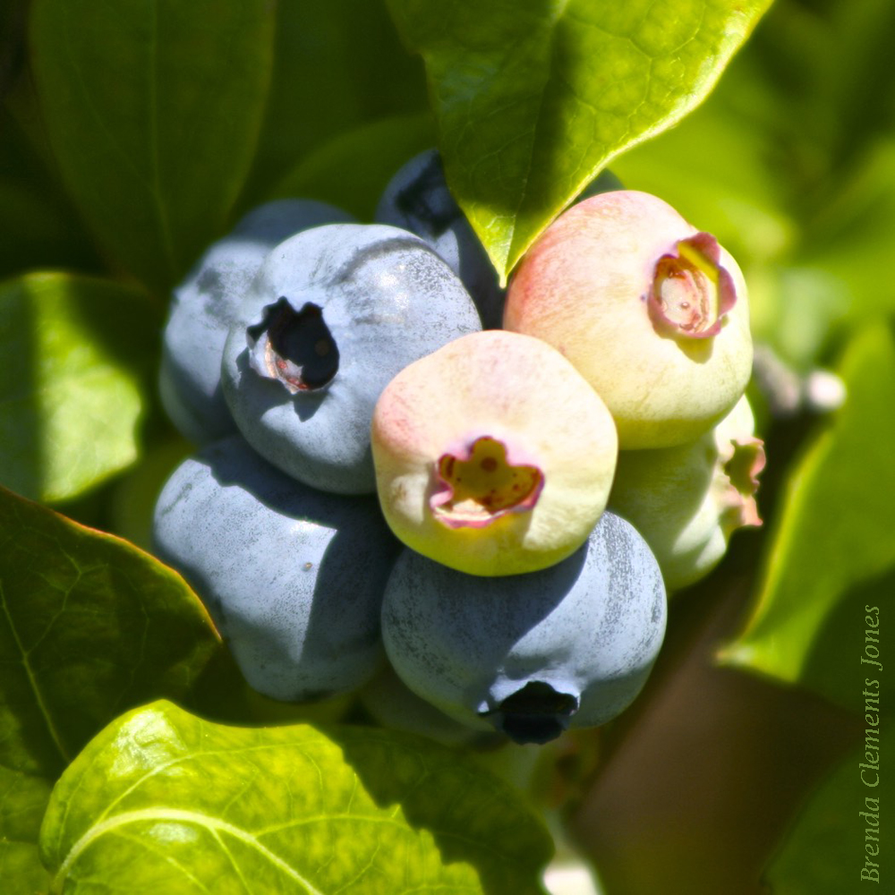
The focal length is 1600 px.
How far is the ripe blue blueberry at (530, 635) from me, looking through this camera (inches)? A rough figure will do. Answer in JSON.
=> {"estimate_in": 3}
